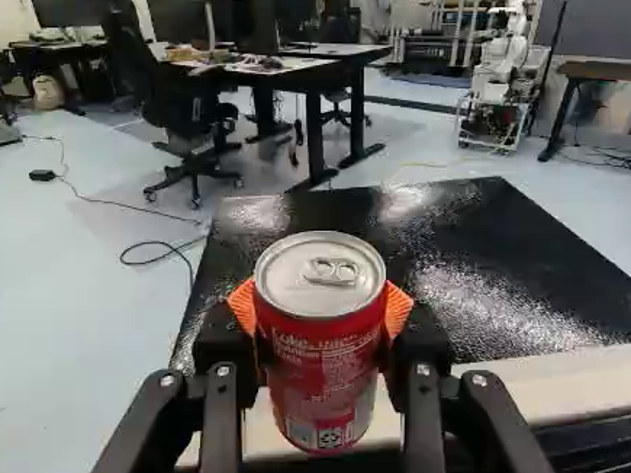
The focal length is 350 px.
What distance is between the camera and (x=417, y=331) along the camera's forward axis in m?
0.141

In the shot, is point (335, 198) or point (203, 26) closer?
point (335, 198)

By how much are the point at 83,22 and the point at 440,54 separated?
4734 millimetres

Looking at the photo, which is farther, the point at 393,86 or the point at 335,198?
the point at 393,86

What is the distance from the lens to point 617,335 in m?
0.298

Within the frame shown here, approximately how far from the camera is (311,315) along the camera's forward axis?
12.8 cm

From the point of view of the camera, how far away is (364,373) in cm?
15.2

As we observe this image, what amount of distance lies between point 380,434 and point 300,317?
165 millimetres

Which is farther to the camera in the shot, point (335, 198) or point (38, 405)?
point (38, 405)

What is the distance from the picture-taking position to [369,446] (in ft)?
0.778

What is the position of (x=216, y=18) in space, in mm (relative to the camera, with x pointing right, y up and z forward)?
(-692, 1525, 2409)

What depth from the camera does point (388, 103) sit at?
4278mm

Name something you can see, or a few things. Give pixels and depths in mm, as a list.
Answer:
- red drink can (322, 369): 142 mm
- small fridge (469, 267): 387 mm

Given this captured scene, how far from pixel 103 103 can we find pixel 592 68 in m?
5.396

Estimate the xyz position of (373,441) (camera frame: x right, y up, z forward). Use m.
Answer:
(0.040, -0.142, 0.239)

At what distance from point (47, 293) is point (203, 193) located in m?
1.042

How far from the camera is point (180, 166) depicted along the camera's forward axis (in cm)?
255.2

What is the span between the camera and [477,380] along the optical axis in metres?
0.123
